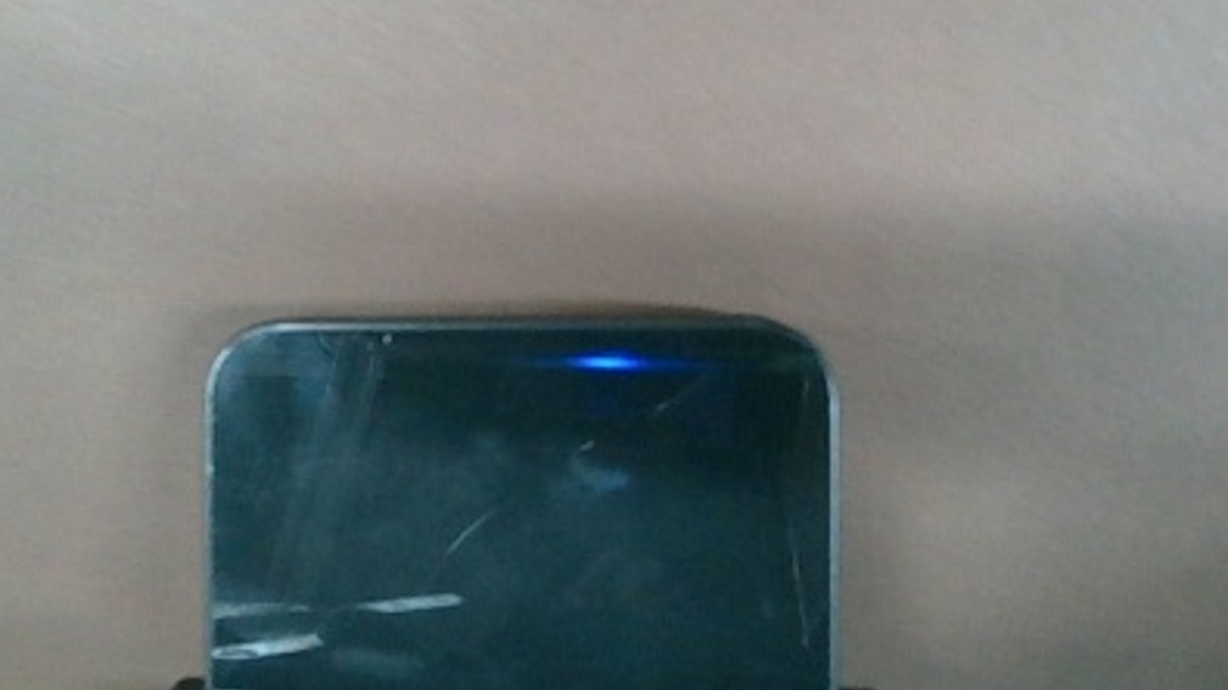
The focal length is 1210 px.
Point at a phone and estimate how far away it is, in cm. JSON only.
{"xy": [523, 554], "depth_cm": 14.3}
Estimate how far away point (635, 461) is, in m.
0.144
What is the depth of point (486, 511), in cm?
14.3
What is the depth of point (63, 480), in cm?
15.6
